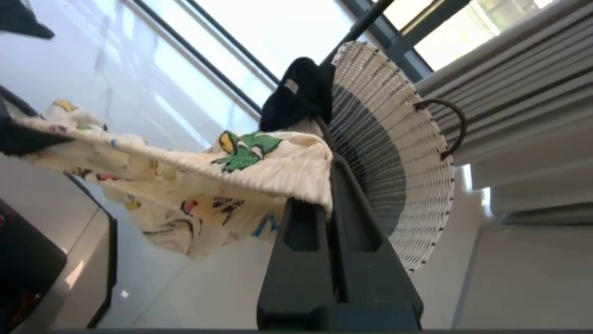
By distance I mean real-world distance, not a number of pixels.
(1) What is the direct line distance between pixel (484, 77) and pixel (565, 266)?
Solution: about 0.770 metres
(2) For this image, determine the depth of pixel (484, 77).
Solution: about 1.132 metres
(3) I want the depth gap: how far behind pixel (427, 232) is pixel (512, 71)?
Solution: about 0.370 metres
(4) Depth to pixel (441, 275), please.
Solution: about 1.264 metres
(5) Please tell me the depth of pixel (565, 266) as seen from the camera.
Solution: about 1.100 metres
